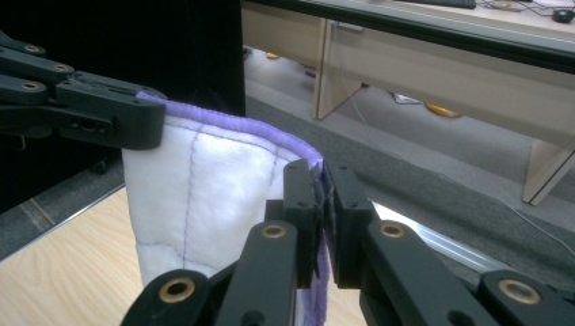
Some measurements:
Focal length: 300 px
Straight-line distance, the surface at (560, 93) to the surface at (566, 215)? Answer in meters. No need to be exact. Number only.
0.6
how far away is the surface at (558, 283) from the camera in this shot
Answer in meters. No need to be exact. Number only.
1.1
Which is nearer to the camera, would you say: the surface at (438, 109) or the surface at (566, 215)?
surface at (566, 215)
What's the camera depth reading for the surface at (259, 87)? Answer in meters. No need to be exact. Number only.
2.1
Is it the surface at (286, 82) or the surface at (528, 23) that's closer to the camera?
surface at (528, 23)
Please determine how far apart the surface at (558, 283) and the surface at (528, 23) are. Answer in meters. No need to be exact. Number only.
0.9
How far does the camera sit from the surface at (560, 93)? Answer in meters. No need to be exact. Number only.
1.1
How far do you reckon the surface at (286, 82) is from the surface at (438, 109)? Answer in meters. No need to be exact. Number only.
1.1
